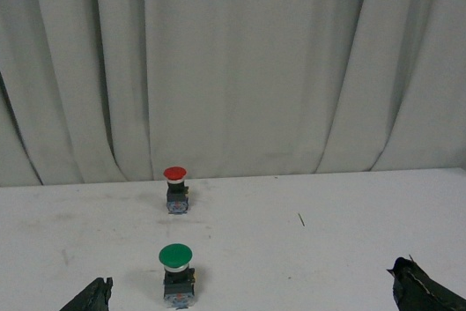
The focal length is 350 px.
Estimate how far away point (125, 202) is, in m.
0.644
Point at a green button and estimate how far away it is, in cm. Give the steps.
Location: (174, 255)
Edges: (161, 262), (189, 248)
Size in the image = √((189 - 161)² + (262 - 248)²) = 31 px
Real size ≈ 3.6 cm
Distance from the camera = focal length · real size / size in the image = 350 · 3.6 / 31 = 40.6 cm
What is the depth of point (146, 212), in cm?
61.2
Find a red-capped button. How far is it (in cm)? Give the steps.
Location: (174, 174)
Edges: (164, 173), (186, 173)
Size in the image = 186 - 164 = 22 px
Real size ≈ 3.6 cm
Distance from the camera = focal length · real size / size in the image = 350 · 3.6 / 22 = 57.3 cm
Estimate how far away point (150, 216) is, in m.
0.601
